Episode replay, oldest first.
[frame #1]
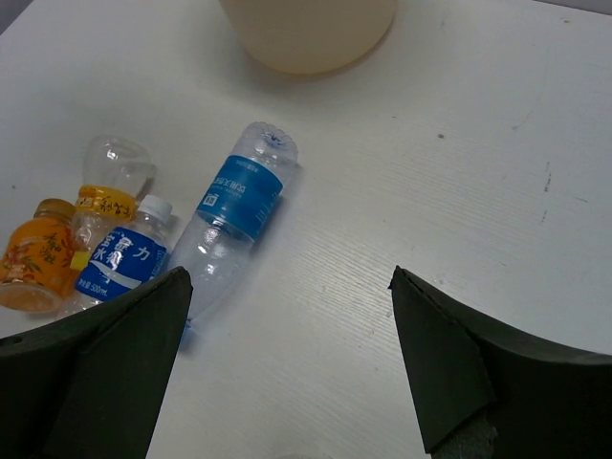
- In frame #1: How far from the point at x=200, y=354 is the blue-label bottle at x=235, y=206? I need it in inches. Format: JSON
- {"value_in": 5.7}
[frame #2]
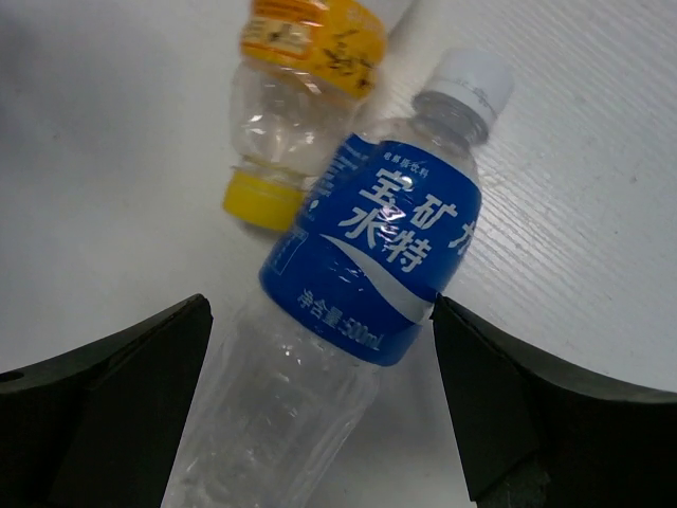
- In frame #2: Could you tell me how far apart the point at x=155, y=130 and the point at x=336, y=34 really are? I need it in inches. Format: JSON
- {"value_in": 4.4}
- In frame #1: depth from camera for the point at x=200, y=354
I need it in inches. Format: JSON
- {"value_in": 14.1}
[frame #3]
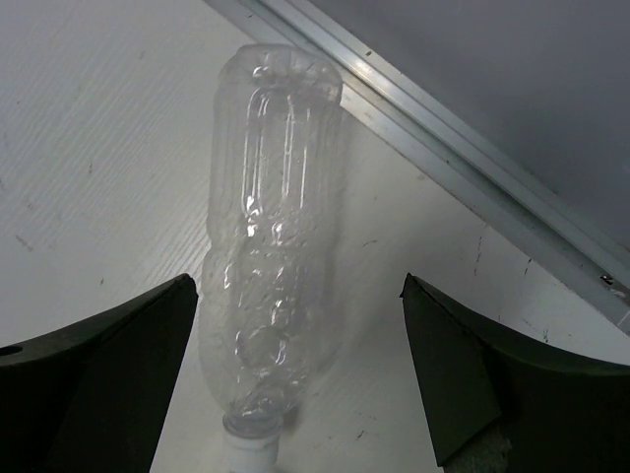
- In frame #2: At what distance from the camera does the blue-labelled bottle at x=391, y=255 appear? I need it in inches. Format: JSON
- {"value_in": 5.0}
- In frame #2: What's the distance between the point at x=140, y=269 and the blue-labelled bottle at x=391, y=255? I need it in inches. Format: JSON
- {"value_in": 5.6}
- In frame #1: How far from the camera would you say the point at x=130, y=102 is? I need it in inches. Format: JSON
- {"value_in": 19.5}
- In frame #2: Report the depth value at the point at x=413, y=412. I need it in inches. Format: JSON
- {"value_in": 7.4}
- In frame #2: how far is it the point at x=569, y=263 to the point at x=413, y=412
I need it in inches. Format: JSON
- {"value_in": 3.7}
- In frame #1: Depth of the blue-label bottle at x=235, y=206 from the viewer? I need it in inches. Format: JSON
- {"value_in": 13.5}
